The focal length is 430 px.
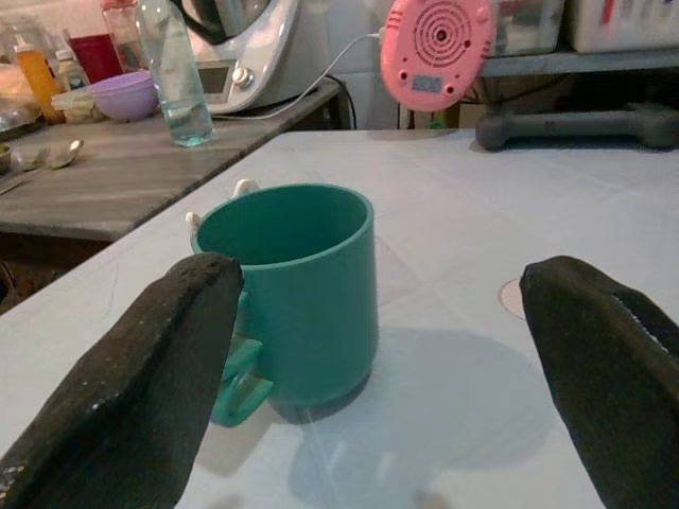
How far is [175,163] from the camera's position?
60.8cm

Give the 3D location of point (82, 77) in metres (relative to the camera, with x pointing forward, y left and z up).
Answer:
(1.097, 0.659, 0.434)

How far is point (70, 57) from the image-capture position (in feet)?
3.479

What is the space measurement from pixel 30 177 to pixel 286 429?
651 mm

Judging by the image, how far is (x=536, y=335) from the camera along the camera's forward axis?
95mm

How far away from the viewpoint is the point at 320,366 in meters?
0.186

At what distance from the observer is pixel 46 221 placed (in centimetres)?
49.2

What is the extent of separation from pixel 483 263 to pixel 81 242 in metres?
0.430

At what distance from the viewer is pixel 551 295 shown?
0.286 ft

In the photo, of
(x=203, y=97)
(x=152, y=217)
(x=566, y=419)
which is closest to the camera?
(x=566, y=419)

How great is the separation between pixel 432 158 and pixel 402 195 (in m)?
0.107

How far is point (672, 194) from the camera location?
0.361 metres

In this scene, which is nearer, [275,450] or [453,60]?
[275,450]

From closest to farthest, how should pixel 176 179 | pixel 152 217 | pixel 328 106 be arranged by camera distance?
pixel 152 217
pixel 176 179
pixel 328 106

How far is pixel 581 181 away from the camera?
0.403m

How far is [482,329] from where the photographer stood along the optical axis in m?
0.251

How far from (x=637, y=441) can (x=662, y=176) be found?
424 mm

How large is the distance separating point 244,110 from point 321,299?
72.1 cm

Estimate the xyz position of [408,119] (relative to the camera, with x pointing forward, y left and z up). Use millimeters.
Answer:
(621, -101, 185)

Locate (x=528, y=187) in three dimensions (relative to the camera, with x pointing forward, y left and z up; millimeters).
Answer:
(406, -180, 57)

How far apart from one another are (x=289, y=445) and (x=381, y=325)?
93 millimetres

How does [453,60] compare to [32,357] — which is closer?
[32,357]
